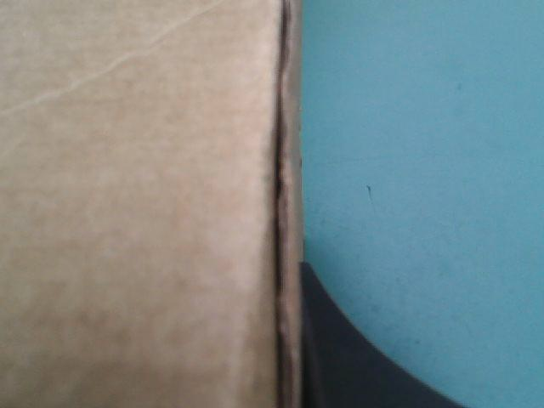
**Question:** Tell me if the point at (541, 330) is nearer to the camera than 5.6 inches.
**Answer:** no

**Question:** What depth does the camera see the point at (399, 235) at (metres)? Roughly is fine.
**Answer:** 0.24 metres

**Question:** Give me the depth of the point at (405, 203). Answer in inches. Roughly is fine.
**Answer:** 10 inches

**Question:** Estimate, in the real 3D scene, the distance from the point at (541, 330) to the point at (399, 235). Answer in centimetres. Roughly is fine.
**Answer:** 8 centimetres

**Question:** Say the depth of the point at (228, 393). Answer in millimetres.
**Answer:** 61 millimetres

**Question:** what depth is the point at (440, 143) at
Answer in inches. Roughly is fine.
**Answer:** 10 inches

